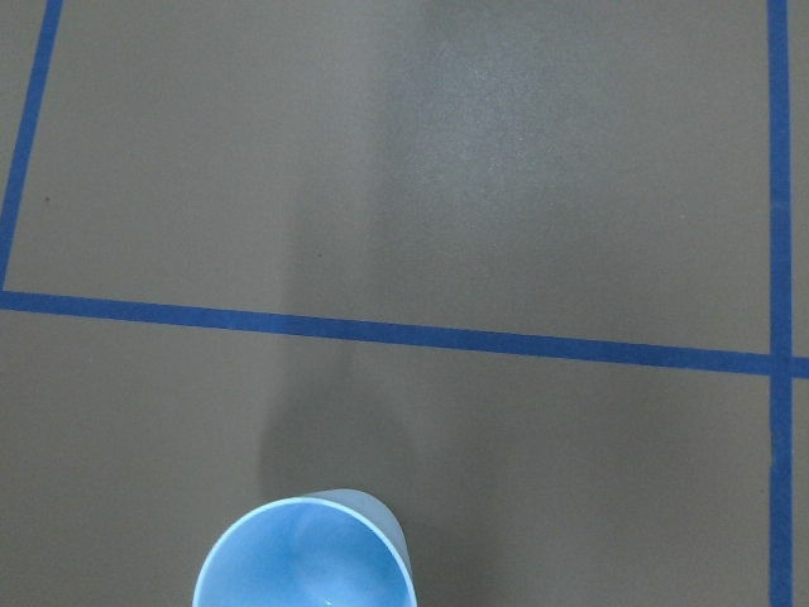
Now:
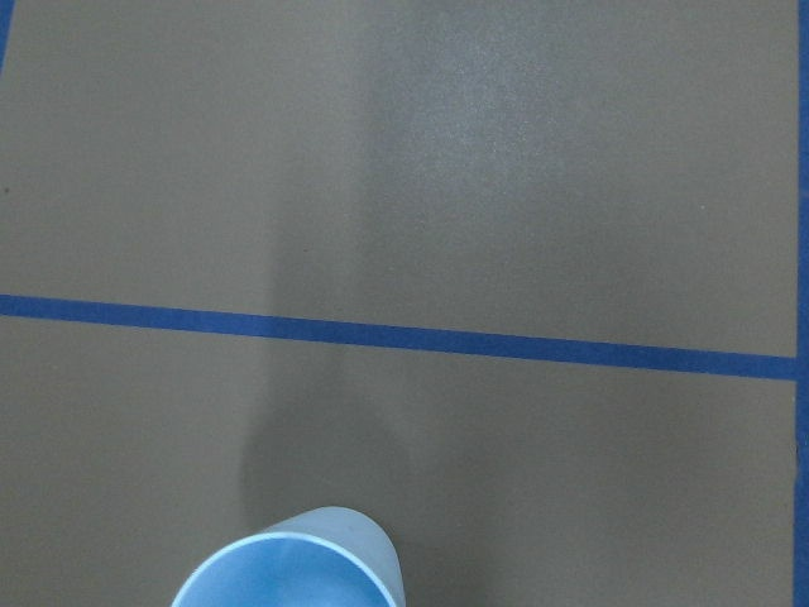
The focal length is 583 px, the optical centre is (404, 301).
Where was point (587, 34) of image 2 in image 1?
[576, 60]
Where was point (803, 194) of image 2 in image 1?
[775, 204]
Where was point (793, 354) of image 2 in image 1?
[767, 351]
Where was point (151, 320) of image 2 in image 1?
[178, 318]
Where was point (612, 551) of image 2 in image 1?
[601, 532]
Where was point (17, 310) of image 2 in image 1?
[55, 309]
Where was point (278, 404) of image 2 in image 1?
[294, 395]
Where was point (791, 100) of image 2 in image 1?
[764, 119]
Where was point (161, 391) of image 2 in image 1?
[186, 383]
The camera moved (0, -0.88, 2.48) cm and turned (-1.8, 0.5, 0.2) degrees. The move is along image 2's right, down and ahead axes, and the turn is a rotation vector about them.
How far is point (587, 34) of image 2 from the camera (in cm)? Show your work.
In image 1: (576, 60)
Lens distortion: small
Without the rotation = (576, 60) rotated by (1.8, -0.5, -0.2) degrees = (572, 38)
Shift in x = 572 - 587 = -15 px
Pixels from centre = 572 - 404 = 168 px
Depth = (focal length · move right - pixels from centre · move ahead) / shift = (583 · 0 - 168 · 2.48) / (-15) = (0 - 416.64) / (-15) = -416.64 / (-15) = 27.8 cm
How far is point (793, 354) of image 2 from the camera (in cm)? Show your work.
In image 1: (767, 351)
Lens distortion: small
Without the rotation = (767, 351) rotated by (1.8, -0.5, -0.2) degrees = (759, 331)
Shift in x = 759 - 793 = -34 px
Pixels from centre = 759 - 404 = 355 px
Depth = (focal length · move right - pixels from centre · move ahead) / shift = (583 · 0 - 355 · 2.48) / (-34) = (0 - 880.4) / (-34) = -880.4 / (-34) = 25.9 cm
